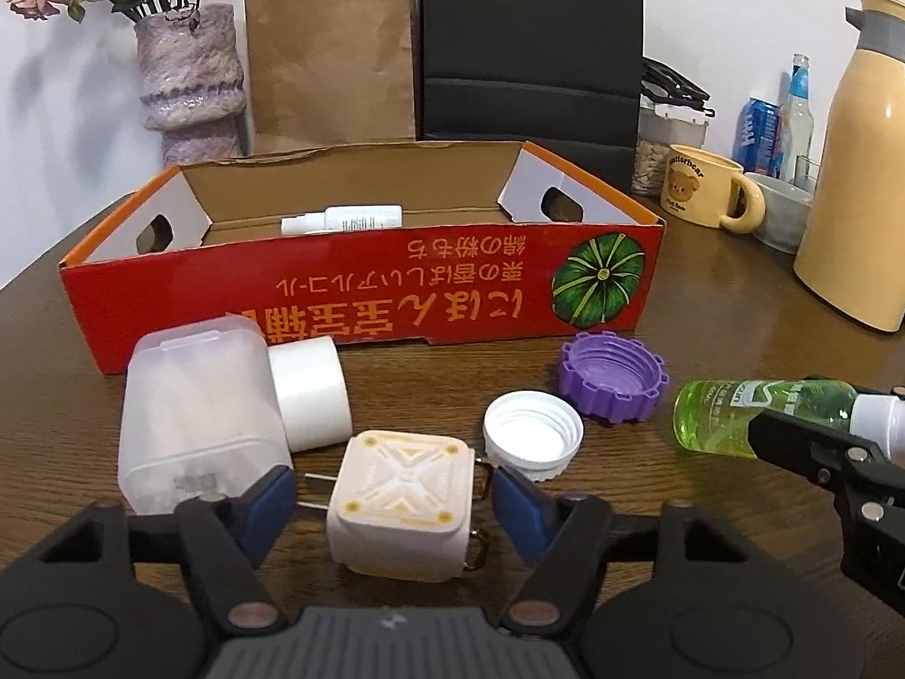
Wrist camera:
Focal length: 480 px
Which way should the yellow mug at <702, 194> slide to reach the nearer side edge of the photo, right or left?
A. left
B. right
B. right
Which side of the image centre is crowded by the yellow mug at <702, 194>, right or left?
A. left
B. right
B. right
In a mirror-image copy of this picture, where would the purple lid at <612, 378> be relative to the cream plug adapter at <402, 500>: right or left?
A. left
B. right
A. left
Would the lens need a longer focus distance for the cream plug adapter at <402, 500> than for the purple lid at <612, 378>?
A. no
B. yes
A. no
